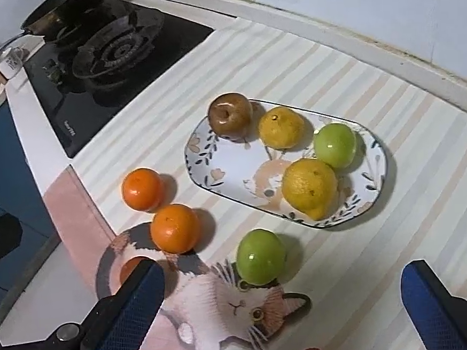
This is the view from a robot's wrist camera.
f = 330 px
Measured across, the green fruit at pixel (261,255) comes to 2.1 inches.
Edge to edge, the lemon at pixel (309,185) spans 2.6 inches.
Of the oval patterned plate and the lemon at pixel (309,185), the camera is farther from the oval patterned plate.
